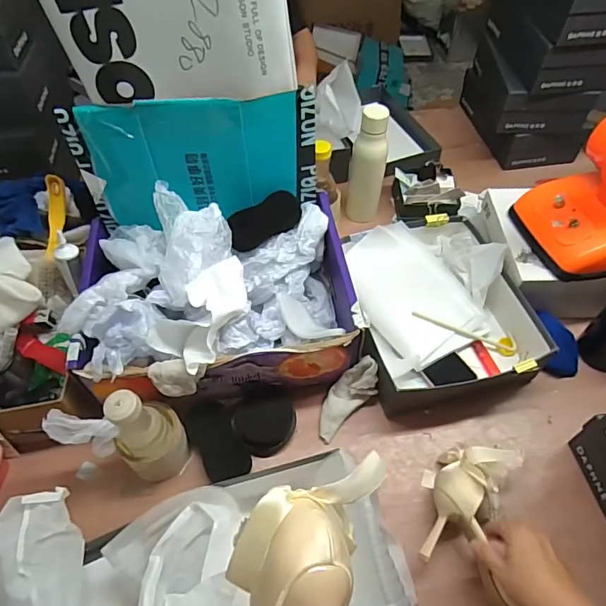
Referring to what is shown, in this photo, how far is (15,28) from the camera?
0.80 meters

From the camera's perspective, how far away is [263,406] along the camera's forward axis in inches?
27.93

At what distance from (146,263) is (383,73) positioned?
6.670ft

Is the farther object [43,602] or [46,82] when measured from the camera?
[46,82]

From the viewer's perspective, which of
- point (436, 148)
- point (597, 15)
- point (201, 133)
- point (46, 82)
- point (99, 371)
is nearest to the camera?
point (99, 371)

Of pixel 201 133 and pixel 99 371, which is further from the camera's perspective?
pixel 201 133

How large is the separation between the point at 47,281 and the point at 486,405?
740 millimetres

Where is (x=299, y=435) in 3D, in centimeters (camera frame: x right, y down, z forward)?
(-0.5, 20.1, 70.2)

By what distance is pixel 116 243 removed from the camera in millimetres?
730

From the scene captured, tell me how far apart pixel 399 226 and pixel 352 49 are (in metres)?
2.09

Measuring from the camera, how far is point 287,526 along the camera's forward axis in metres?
0.33

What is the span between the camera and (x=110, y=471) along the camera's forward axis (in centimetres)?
66.6

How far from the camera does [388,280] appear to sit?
800mm

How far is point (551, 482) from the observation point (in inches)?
26.34

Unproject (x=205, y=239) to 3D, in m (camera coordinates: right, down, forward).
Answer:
(-0.144, -0.093, 0.685)

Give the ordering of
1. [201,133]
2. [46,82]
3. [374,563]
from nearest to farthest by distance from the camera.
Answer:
[374,563], [201,133], [46,82]

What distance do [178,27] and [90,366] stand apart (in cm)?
44.6

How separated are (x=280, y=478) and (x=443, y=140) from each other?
1.02 metres

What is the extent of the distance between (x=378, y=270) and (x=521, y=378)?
11.48 inches

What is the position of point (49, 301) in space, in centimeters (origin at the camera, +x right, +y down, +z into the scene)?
(-40.9, -0.2, 74.8)

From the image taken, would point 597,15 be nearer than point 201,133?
No

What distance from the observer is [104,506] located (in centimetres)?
66.1

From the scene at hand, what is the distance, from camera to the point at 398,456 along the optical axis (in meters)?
0.69
